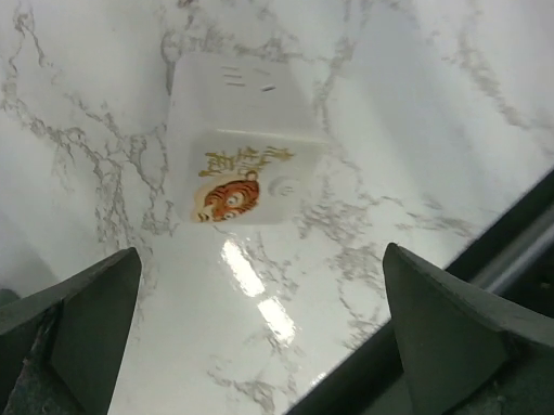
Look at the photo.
I want to know the distance between the gripper fingertips and the white plug block.
Something like 0.045 m.

